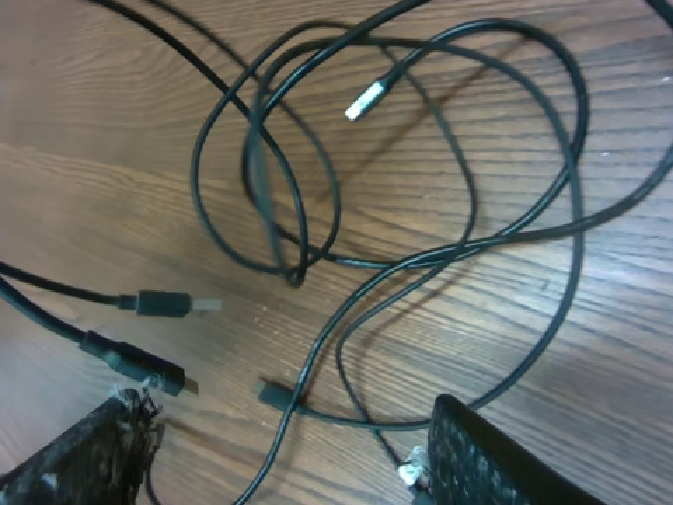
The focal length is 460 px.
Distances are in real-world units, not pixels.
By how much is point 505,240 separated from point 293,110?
178mm

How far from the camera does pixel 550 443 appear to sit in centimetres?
22.9

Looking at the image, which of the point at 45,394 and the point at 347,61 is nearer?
the point at 347,61

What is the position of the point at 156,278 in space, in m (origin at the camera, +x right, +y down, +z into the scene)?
(-0.162, 0.023, 0.395)

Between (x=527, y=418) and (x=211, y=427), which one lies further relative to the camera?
(x=211, y=427)

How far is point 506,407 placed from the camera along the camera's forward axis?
0.788 ft

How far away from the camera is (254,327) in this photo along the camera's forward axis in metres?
0.331

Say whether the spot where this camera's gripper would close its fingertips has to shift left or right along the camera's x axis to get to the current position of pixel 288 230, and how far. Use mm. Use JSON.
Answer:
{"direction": "left", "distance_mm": 26}

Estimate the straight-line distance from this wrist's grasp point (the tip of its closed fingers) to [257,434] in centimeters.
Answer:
24.9

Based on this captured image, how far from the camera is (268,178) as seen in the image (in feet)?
1.109

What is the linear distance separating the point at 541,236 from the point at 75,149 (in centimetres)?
49.0

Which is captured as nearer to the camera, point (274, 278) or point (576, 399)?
point (576, 399)

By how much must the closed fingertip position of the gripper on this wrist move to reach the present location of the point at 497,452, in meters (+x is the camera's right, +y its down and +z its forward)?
(0.033, -0.004, -0.023)

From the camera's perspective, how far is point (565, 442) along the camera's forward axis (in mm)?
226

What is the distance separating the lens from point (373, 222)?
290mm

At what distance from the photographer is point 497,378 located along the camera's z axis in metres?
0.244

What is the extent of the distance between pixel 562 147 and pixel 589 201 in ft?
0.099

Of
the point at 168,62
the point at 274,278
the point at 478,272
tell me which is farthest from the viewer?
the point at 168,62

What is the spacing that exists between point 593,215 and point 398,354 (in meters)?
0.125

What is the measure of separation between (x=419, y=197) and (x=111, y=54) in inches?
15.85

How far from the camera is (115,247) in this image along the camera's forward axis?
432mm

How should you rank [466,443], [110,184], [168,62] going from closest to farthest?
[466,443]
[168,62]
[110,184]

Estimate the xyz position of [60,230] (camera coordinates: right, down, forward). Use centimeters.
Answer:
(-31.4, -2.5, 49.1)

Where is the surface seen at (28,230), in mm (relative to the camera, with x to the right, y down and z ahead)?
(-386, -27, 535)

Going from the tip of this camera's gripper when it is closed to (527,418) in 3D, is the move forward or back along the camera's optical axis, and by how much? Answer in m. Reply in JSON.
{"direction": "forward", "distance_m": 0.140}

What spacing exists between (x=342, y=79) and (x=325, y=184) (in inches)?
2.91

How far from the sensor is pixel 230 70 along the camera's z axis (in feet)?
1.225
